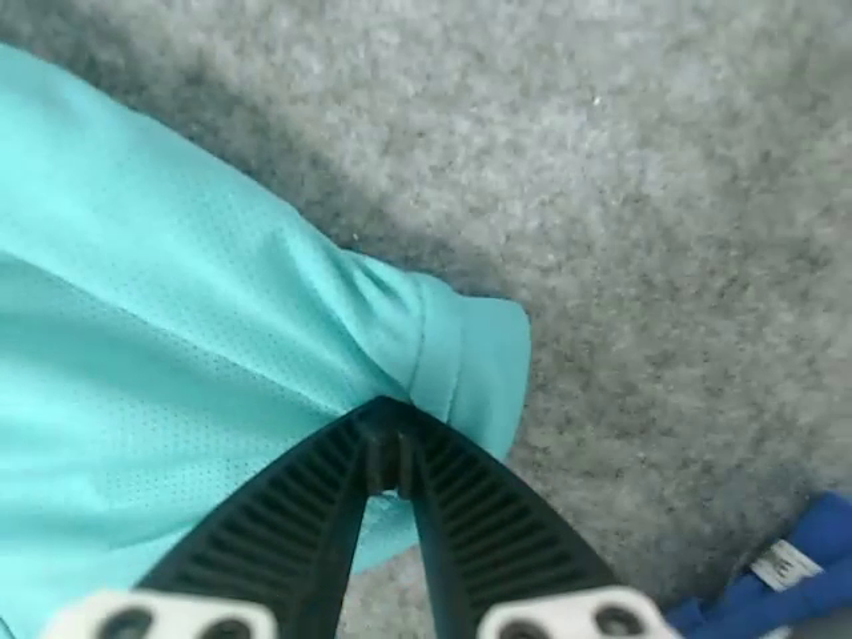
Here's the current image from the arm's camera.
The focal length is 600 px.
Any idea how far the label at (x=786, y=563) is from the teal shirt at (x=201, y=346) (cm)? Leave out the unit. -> 13.4
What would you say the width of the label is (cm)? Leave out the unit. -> 1.0
